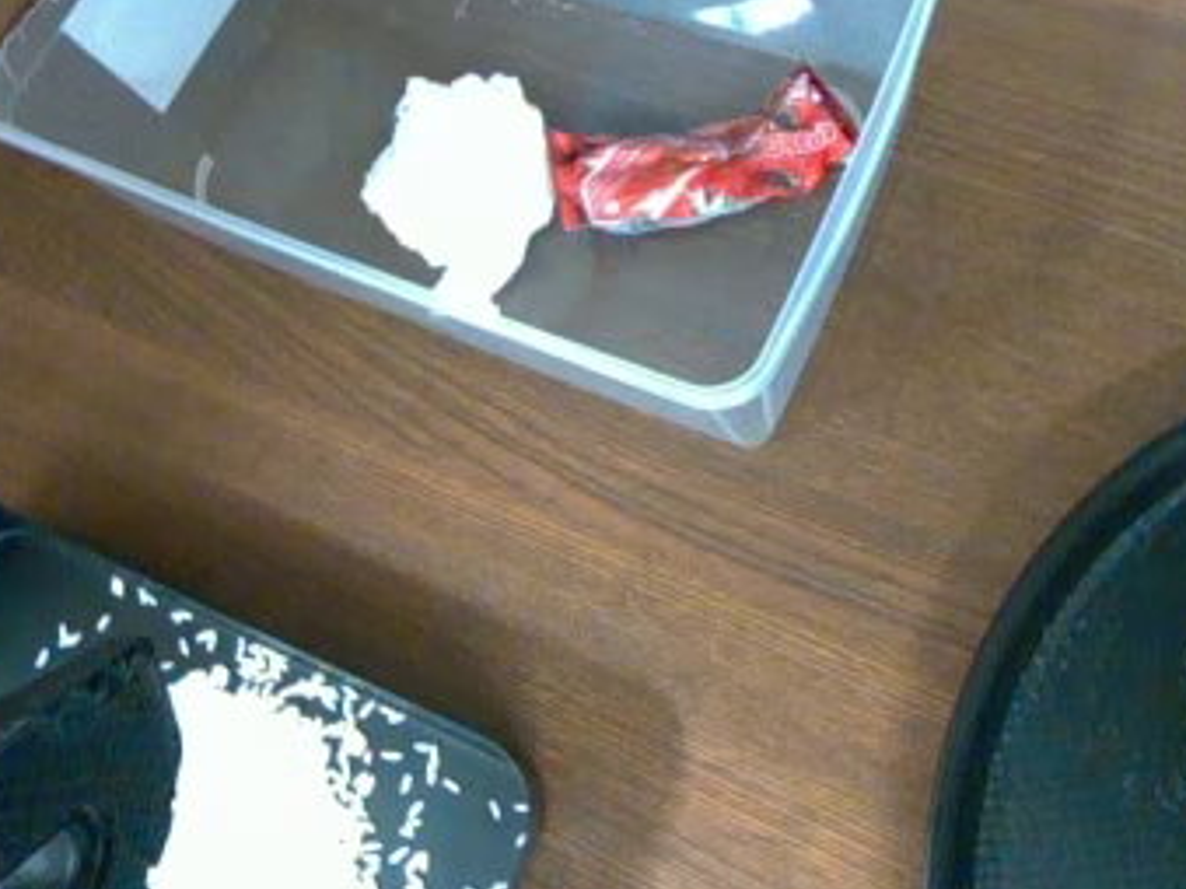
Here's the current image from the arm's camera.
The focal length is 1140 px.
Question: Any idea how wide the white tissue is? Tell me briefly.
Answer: It's about 7.4 cm across.

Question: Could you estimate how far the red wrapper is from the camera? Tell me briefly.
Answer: 43.2 cm or so.

